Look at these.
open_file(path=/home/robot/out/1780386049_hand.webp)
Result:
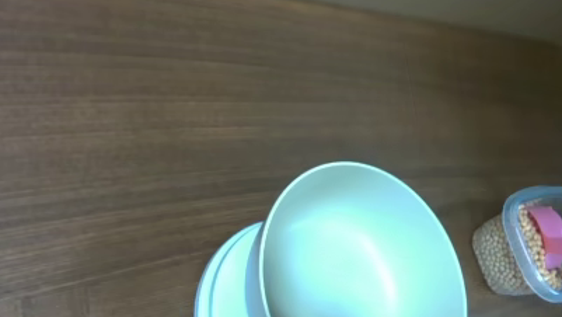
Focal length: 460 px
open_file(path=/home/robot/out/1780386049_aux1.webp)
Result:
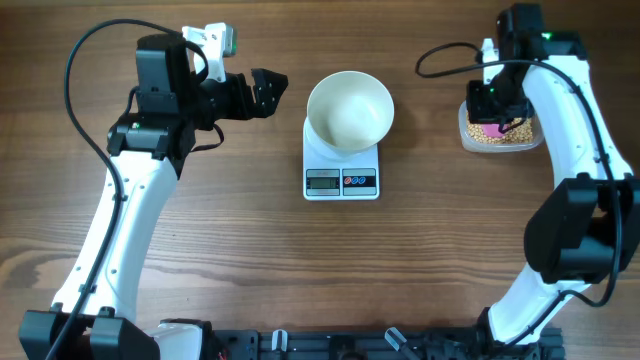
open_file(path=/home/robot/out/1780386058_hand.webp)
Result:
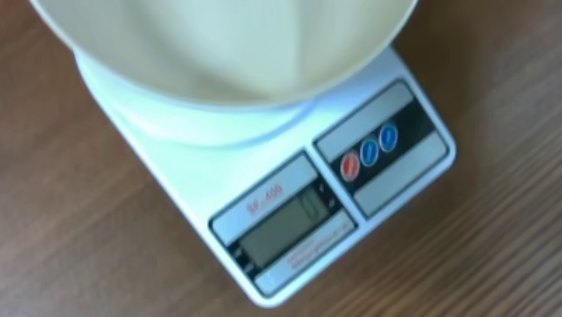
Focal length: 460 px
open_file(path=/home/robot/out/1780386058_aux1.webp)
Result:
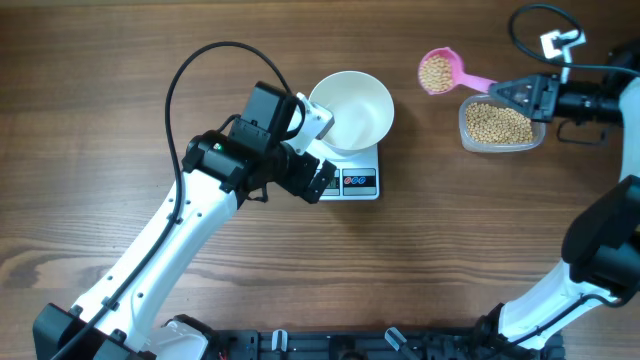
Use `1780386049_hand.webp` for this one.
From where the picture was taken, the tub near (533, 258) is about 42.4 cm away.
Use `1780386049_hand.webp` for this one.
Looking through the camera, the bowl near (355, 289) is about 35.0 cm away.
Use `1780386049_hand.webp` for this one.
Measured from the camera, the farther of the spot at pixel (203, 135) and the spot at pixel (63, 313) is the spot at pixel (203, 135).
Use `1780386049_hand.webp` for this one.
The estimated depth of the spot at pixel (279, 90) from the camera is 46.5 cm.
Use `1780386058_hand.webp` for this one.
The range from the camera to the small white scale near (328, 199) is 25.6 cm.
